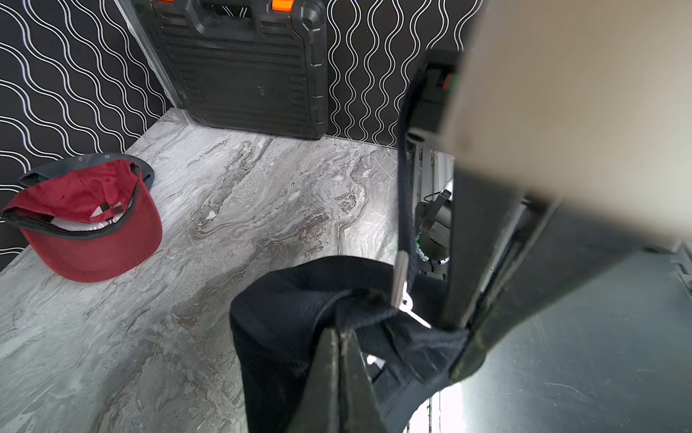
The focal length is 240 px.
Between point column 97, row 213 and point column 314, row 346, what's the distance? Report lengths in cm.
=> 62.5 cm
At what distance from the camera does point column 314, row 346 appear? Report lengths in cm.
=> 10.1 cm
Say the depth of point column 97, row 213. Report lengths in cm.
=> 49.2 cm
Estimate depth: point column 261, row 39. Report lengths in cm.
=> 46.3 cm
